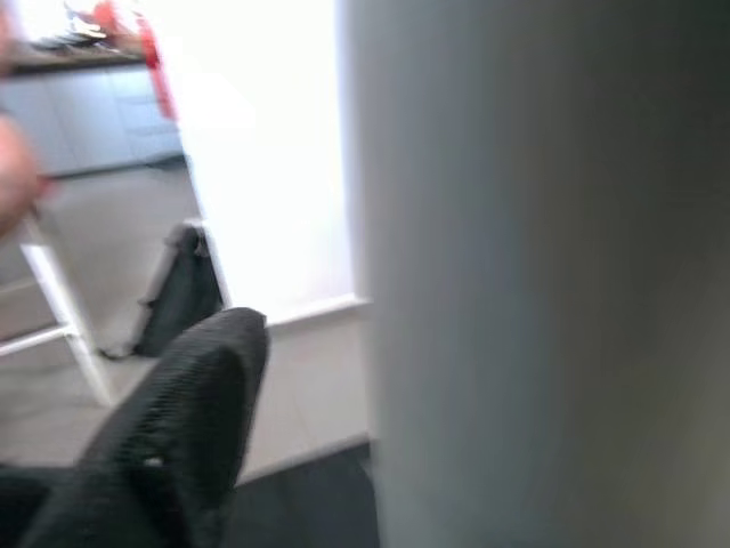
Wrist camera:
### Please give distance of pixel column 556, row 320 from the leg at column 549, row 275. Use centimetres.
approx. 1.0 cm

### Pixel column 172, row 424 closer than pixel column 673, row 276?
yes

### Find the depth of pixel column 623, row 299. Use centimetres.
approx. 9.6 cm

### In this picture, how far from the camera is pixel column 556, row 320 (centimetres)?
approx. 10.2 cm

### Compute the depth of the leg at column 549, row 275 in camera coordinates. Use centimetres.
approx. 10.0 cm

### Need depth of pixel column 230, row 380 from the camera. Use centimetres.
approx. 7.8 cm

